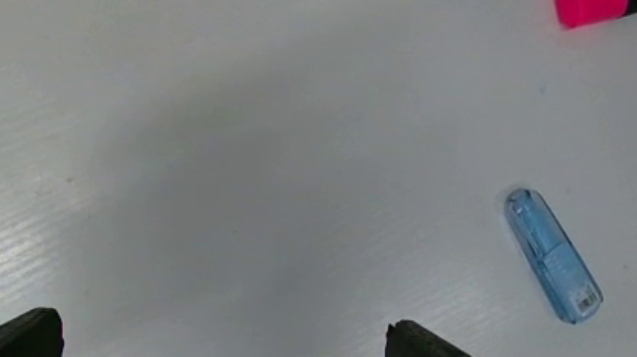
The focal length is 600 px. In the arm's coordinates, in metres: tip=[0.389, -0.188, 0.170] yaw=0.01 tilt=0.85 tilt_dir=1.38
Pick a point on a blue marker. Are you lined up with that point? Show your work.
Blue marker: at (575, 296)
Going straight down, the gripper lands at: (166, 275)
Gap right in the image: about 0.229 m
Gap up in the image: about -0.013 m
Image right, in the arm's axes = (cos(yaw), sin(yaw)) = (cos(0.01), sin(0.01)) = (1.000, 0.010)
Image up, in the arm's axes = (-sin(yaw), cos(yaw)) = (-0.010, 1.000)
Move = gap right * image right + gap up * image up = 0.229 * (1.000, 0.010) + (-0.013) * (-0.010, 1.000) = (0.229, -0.011) m
Target = tip + move = (0.389, -0.188) + (0.229, -0.011) = (0.618, -0.199) m
Length of the move = sqrt(0.229^2 + (-0.011)^2) = 0.229 m
Lined up (within 0.02 m)? 0.229 >= 0.02, so no
